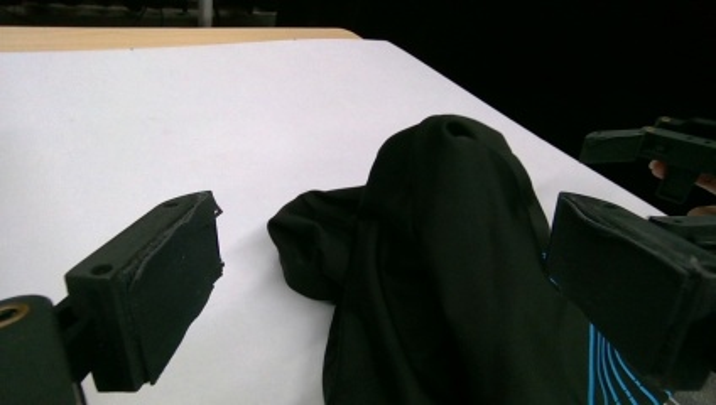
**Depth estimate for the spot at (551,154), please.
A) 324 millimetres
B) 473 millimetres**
B)

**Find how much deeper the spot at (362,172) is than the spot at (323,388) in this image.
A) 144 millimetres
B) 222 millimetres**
A)

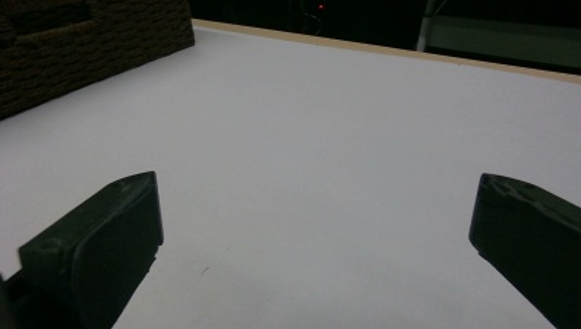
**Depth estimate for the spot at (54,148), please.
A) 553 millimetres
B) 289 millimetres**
B)

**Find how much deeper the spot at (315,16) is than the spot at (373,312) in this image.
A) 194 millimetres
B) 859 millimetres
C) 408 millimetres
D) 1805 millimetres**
D)

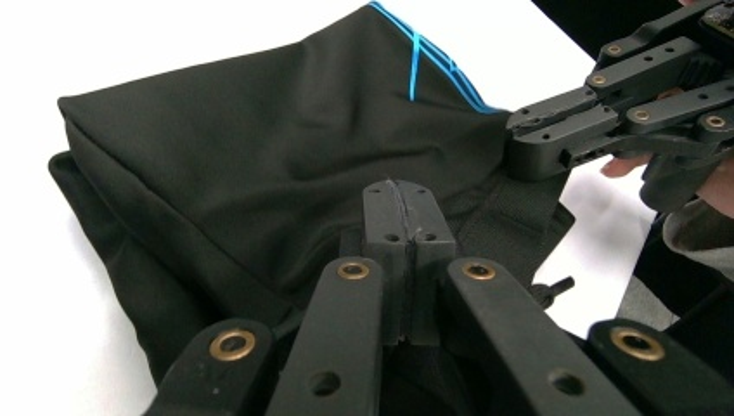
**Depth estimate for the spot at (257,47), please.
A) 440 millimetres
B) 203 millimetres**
B)

